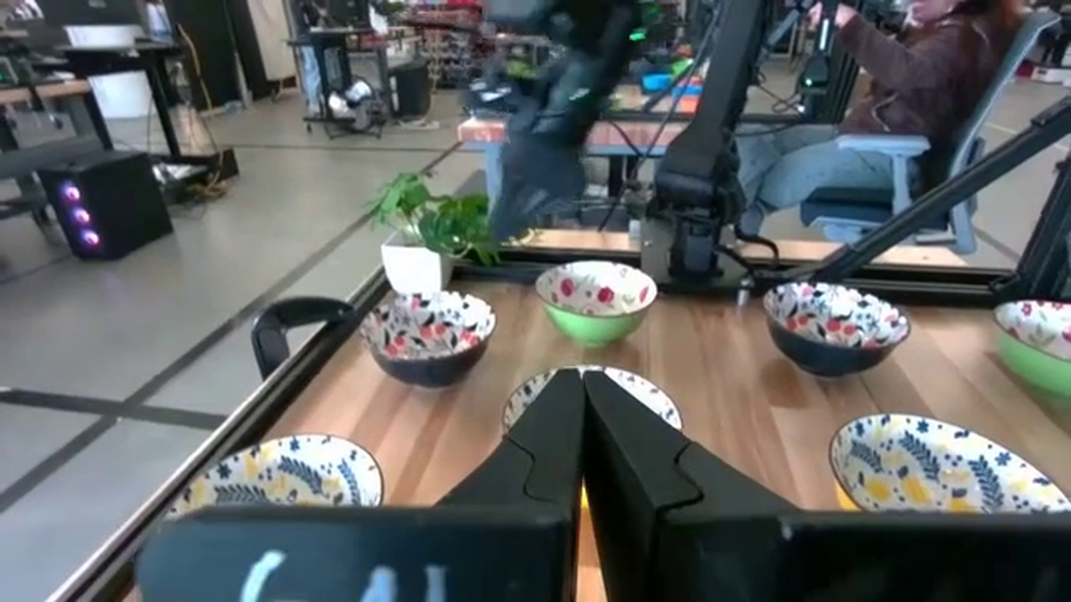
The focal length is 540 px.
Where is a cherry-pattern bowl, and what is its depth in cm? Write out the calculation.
Pixel: (596, 293)
Opposite edges: (544, 303), (651, 303)
Size in the image = 651 - 544 = 107 px
Real size ≈ 10.8 cm
Distance from the camera = focal length * real size / size in the image = 540 * 10.8 / 107 = 54.5 cm
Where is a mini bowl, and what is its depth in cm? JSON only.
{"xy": [912, 462], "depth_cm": 36.4}
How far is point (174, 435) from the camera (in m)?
1.631
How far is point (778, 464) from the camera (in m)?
0.401
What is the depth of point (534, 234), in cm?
76.8
